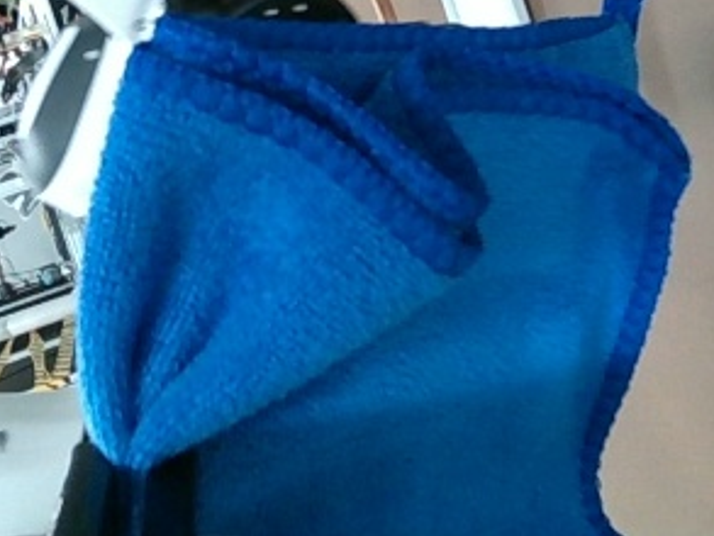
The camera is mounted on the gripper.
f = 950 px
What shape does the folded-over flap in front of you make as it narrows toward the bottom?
Roughly a triangle or cone.

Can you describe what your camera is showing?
A blue cloth with a thick stitched edge hangs folded close to the camera, with a beige surface on the right and a cluttered background on the left.

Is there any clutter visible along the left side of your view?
Yes, there is a jumble of items along the left side.

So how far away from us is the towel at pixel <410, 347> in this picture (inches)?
6.2

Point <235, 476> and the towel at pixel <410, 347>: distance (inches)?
1.4

